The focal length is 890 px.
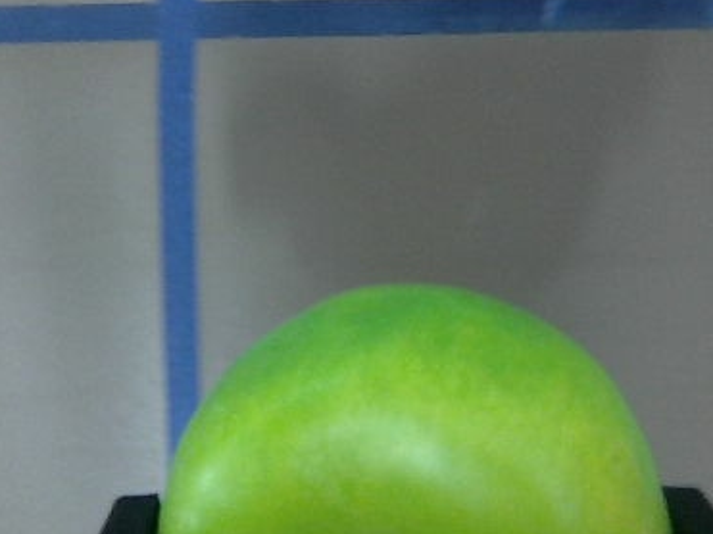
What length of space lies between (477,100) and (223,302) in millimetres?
92

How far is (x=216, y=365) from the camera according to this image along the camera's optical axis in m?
0.263

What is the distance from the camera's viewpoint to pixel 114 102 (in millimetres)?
238

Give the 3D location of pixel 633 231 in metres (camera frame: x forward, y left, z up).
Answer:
(0.253, -0.078, 0.010)

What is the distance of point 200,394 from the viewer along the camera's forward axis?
26.5 centimetres

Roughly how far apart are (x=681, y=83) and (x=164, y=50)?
0.140m

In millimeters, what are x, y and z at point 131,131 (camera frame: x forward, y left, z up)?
(241, 62, 37)

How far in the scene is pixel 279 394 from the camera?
0.141 metres

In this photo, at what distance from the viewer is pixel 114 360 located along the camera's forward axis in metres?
0.262

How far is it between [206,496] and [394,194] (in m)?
0.127

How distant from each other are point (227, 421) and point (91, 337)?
129mm

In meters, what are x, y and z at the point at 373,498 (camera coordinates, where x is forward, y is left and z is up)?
(0.131, -0.002, -0.033)

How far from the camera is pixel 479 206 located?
0.250 metres

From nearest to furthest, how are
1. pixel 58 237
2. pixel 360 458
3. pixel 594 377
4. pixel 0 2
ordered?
pixel 360 458, pixel 594 377, pixel 0 2, pixel 58 237

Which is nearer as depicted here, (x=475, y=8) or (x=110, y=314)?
(x=475, y=8)

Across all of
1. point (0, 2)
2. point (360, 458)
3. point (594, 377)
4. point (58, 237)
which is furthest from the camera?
point (58, 237)

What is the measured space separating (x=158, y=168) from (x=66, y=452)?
0.093m

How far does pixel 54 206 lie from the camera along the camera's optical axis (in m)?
0.247

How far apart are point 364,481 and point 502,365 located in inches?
1.11

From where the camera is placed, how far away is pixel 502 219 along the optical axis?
251 mm

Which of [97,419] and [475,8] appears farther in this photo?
[97,419]

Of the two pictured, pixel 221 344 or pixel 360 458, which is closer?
pixel 360 458

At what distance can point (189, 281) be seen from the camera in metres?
0.254
